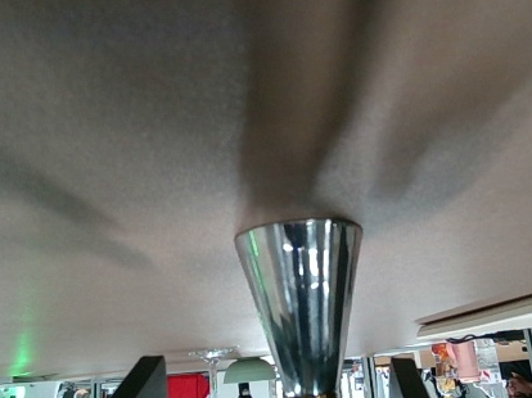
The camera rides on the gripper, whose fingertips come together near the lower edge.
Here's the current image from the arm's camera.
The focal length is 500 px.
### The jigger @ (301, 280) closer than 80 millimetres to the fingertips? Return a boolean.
True

